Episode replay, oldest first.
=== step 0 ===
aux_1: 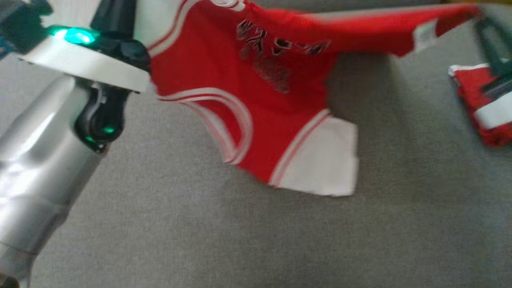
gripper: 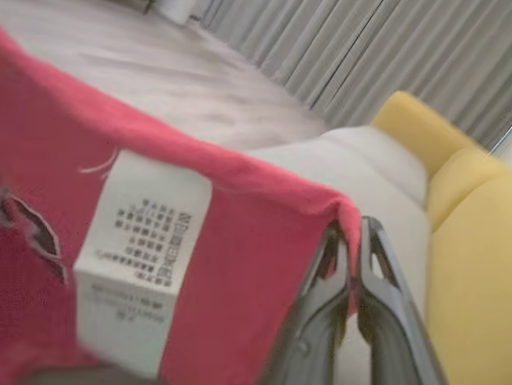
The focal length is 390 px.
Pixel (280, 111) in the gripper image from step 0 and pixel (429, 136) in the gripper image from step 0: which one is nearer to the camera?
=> pixel (429, 136) in the gripper image from step 0
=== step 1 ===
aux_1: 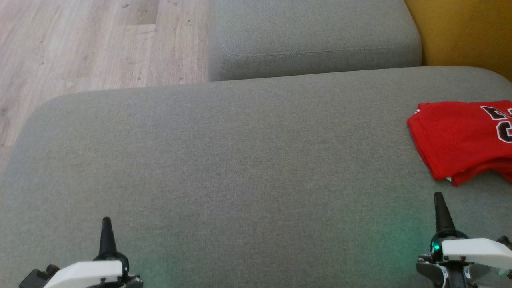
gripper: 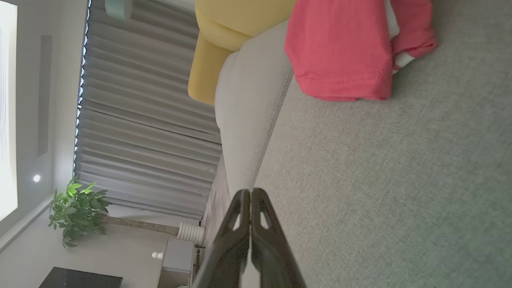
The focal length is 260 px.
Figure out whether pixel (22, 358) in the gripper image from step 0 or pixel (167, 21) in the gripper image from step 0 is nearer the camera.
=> pixel (22, 358) in the gripper image from step 0
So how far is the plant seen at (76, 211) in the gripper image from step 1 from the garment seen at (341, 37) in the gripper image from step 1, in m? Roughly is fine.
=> 3.7 m
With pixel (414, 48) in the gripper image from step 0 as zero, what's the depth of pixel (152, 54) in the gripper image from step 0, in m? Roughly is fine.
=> -0.9 m
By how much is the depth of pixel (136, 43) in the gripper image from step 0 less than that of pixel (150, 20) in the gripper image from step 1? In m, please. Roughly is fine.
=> 1.0 m
